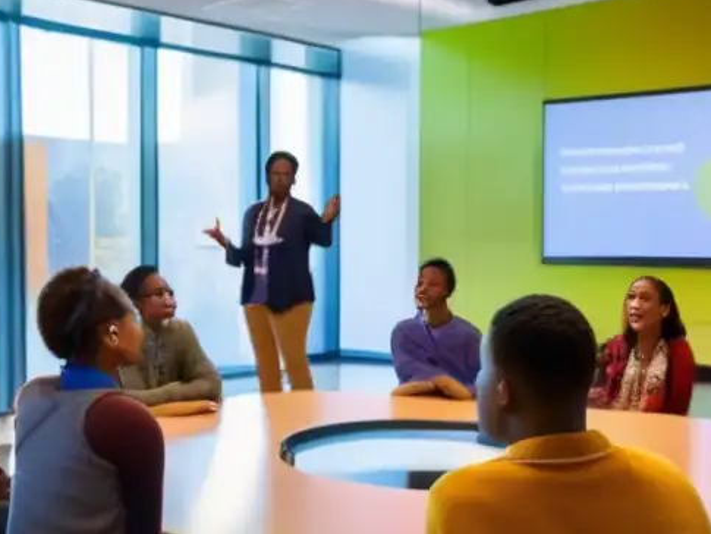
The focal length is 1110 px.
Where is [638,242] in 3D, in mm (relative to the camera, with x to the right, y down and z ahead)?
(2139, -181, 8327)

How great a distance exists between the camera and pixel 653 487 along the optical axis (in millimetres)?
1595

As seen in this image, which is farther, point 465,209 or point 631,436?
point 465,209

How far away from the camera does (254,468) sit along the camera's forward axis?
2.93 meters

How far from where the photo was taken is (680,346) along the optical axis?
4284 millimetres

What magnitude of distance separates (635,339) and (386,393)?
1031 mm

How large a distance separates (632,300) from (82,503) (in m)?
2.64

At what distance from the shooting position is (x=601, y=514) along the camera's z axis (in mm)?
1552

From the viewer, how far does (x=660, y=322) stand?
14.1ft

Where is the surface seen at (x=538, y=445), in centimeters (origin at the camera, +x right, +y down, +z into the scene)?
(27, 26, 161)

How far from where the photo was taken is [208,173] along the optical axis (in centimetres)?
1031

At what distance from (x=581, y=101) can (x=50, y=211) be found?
4.25 m

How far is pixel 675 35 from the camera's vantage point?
8.11m

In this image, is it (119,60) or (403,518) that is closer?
(403,518)

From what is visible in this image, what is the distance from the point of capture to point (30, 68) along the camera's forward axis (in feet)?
28.7

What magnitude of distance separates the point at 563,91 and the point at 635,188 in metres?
1.02

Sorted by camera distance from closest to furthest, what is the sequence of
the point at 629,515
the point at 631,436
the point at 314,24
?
the point at 629,515 < the point at 631,436 < the point at 314,24

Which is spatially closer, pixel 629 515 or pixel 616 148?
pixel 629 515

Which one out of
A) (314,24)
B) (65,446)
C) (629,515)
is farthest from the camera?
(314,24)

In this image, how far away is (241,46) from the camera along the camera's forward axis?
10257mm

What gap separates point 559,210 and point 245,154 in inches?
128

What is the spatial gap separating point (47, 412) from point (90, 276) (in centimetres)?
32

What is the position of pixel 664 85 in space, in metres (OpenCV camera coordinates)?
(2.28, -1.33, 8.17)
